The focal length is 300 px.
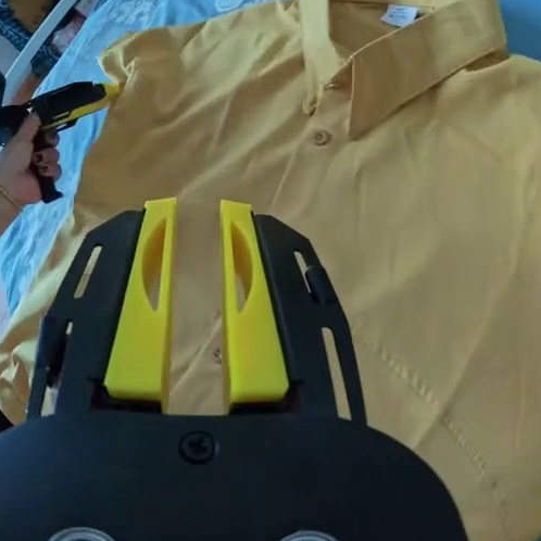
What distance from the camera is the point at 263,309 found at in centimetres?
8.1

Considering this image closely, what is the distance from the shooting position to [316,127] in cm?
22.3

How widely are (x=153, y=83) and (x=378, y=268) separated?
309 millimetres

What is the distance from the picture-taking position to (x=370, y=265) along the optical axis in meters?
0.197

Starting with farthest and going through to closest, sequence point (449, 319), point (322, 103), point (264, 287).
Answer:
point (322, 103), point (449, 319), point (264, 287)

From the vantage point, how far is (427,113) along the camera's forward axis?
0.189 metres

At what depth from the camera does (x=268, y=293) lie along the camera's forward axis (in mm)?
86

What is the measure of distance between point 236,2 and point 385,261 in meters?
0.353

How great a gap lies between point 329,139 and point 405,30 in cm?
10.2

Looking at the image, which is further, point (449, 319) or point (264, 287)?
point (449, 319)

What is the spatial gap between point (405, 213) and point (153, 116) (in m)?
0.273

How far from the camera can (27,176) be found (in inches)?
9.18

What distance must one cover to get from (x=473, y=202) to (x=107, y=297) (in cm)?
21.0

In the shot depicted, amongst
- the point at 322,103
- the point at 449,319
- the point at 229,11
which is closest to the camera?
the point at 449,319

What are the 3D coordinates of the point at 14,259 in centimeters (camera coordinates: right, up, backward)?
(-38.9, 0.1, -35.9)

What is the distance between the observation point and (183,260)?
250 mm

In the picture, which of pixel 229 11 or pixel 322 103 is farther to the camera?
pixel 229 11

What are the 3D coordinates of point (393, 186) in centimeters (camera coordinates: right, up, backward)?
(8.6, 5.3, -19.8)

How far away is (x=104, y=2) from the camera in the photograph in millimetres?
432

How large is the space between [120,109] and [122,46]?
0.117 meters

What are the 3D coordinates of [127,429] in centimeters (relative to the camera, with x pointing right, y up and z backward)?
(-2.4, -3.1, -4.9)

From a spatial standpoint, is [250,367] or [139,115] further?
[139,115]

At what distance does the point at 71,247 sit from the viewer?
30.4cm
